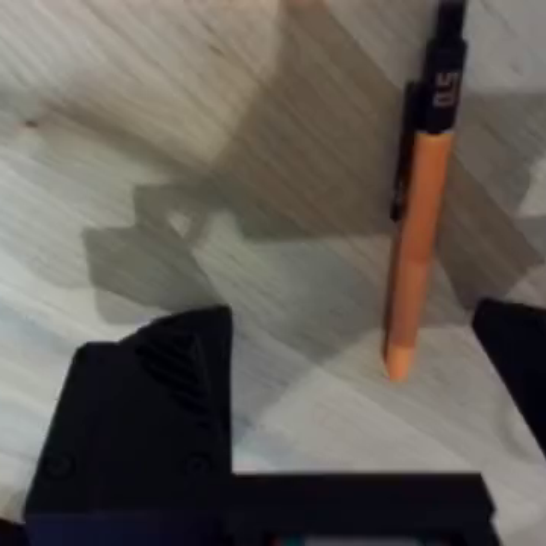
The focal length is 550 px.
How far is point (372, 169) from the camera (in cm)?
17.0
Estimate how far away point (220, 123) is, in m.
0.157
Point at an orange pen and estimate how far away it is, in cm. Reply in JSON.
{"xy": [433, 97], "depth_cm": 14.5}
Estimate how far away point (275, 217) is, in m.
0.180
